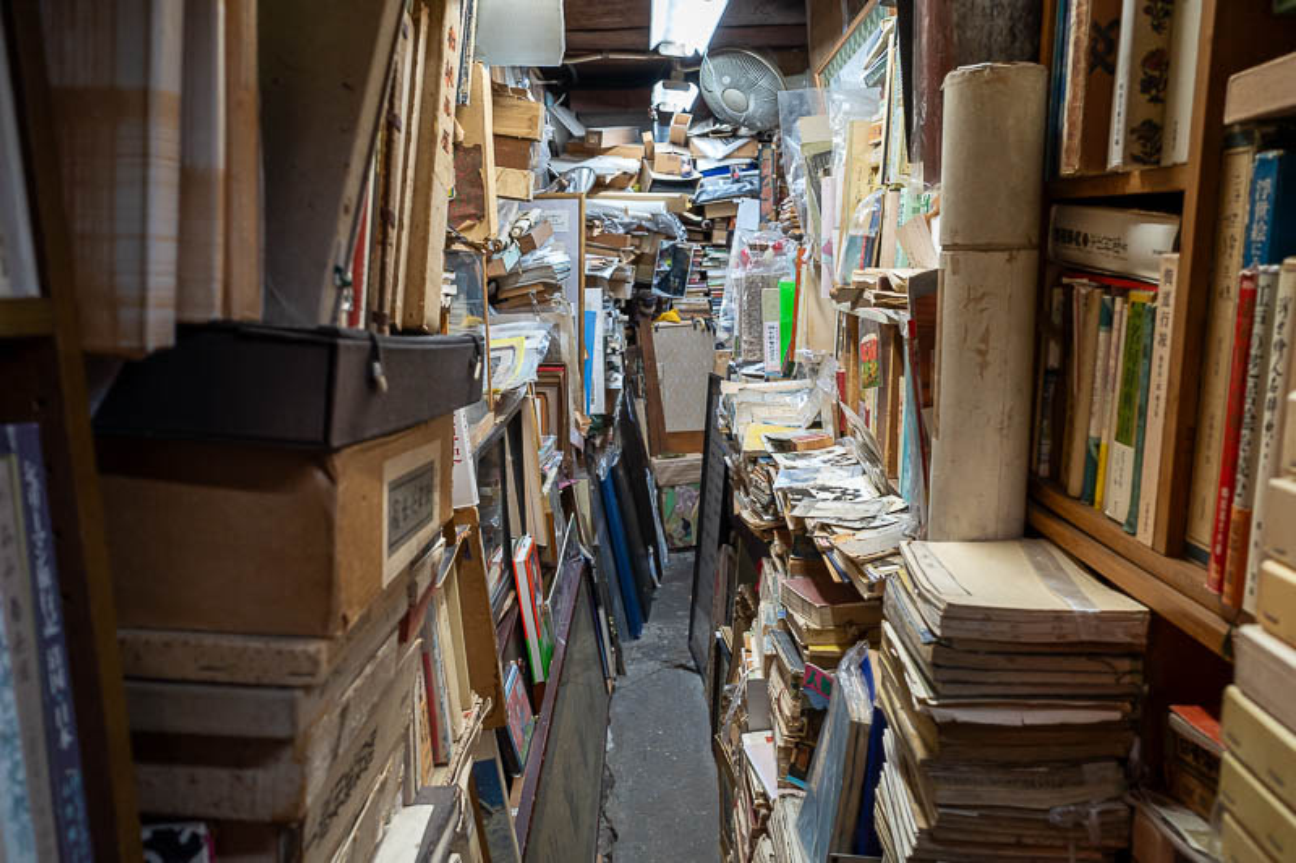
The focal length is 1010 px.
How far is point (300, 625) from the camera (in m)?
0.557
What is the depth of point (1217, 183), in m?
0.646
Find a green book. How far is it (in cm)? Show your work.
Position in the image: (1142, 415)
Endpoints: (1131, 531), (1151, 303)
Span in pixels = sqrt((1151 - 1131)^2 + (531 - 303)^2) = 229 px
Physical span ≈ 17.0 cm
Distance from the camera = focal length * physical span / span in pixels = 1010 * 17.0 / 229 = 75.0 cm
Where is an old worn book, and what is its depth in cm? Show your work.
Position in the image: (1217, 344)
Endpoints: (1197, 561), (1243, 136)
Span in pixels = sqrt((1243 - 1197)^2 + (561 - 136)^2) = 427 px
Physical span ≈ 27.5 cm
Distance from the camera = focal length * physical span / span in pixels = 1010 * 27.5 / 427 = 65.0 cm
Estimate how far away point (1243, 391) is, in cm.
60.5
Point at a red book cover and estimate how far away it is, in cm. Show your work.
Position in the image: (1232, 426)
Endpoints: (1215, 591), (1248, 271)
Span in pixels = sqrt((1248 - 1215)^2 + (591 - 271)^2) = 322 px
Physical span ≈ 19.6 cm
Distance from the camera = focal length * physical span / span in pixels = 1010 * 19.6 / 322 = 61.5 cm
